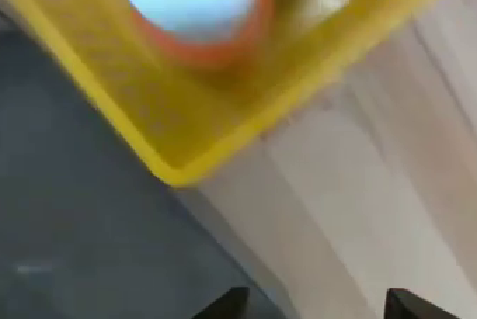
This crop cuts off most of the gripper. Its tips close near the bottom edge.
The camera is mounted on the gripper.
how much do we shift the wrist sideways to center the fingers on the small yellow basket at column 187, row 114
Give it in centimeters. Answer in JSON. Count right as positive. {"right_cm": -4.4}
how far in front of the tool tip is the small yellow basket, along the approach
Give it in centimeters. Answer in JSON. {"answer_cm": 7.5}
